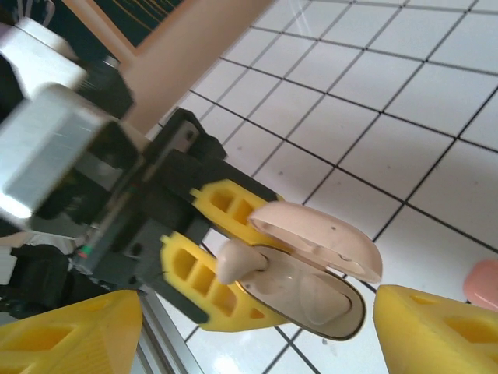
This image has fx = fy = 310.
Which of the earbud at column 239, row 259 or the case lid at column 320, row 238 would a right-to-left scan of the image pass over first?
the case lid
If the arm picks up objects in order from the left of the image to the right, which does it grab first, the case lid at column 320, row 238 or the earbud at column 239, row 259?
the earbud
